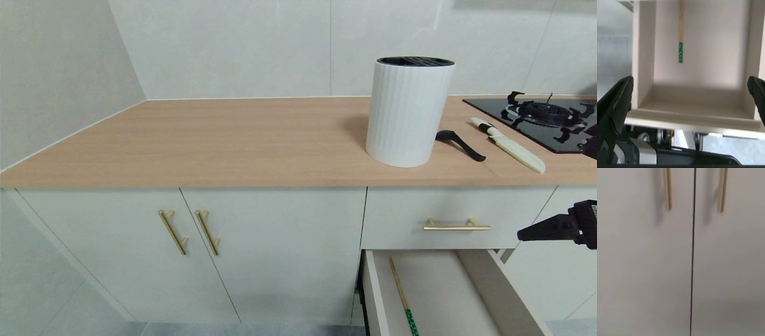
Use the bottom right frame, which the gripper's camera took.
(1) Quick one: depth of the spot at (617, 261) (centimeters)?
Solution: 54.1 cm
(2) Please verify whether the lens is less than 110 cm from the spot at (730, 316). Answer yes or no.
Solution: yes
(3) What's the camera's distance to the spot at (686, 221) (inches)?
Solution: 18.7 in
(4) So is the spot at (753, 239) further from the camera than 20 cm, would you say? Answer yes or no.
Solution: yes
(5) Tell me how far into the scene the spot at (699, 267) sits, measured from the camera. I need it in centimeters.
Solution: 53.9 cm
